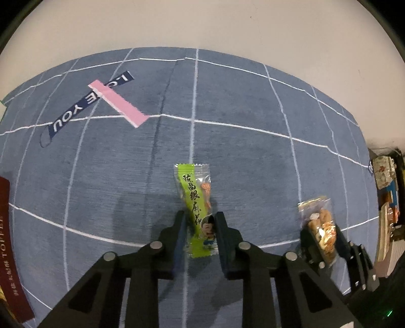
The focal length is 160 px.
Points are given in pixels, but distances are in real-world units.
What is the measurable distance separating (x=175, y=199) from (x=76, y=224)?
103mm

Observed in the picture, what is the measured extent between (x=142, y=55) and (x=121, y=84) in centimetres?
8.0

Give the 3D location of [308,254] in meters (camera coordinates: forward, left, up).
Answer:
(0.111, -0.108, -0.079)

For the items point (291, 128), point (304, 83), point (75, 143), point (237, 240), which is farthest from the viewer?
point (304, 83)

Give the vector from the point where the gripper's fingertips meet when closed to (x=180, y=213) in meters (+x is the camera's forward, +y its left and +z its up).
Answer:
(-0.020, 0.014, 0.006)

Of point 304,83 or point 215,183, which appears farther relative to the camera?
point 304,83

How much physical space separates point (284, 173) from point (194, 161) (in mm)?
100

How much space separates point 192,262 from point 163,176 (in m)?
0.080

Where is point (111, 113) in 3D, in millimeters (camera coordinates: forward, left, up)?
(147, 101, 70)

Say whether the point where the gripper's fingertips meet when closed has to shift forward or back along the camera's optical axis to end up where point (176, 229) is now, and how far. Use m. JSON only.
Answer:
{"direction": "back", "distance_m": 0.037}

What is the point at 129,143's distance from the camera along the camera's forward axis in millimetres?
140

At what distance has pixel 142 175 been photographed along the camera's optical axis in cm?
13.3

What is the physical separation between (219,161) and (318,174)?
0.470 feet

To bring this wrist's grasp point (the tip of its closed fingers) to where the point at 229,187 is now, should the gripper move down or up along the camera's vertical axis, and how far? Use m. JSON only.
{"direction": "up", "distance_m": 0.022}

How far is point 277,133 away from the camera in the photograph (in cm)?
17.1

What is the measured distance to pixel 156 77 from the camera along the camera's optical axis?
17.1 centimetres

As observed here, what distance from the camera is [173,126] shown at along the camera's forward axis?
0.152 meters

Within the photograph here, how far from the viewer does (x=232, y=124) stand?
0.164 metres

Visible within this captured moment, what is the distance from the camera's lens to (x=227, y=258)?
7.1 cm

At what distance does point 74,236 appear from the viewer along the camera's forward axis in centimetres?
10.4

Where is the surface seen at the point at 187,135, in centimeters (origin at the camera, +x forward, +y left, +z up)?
(15.1, 1.1, 3.9)

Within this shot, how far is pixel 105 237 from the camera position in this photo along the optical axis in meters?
0.111

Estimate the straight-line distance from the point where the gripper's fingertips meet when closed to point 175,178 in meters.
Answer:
0.038

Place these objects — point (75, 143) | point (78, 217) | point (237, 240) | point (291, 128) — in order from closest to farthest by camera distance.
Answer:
point (237, 240), point (78, 217), point (75, 143), point (291, 128)

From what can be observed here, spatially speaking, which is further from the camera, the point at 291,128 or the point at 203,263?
the point at 291,128

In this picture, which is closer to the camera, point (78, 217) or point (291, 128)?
point (78, 217)

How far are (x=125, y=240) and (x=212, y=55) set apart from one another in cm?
28.6
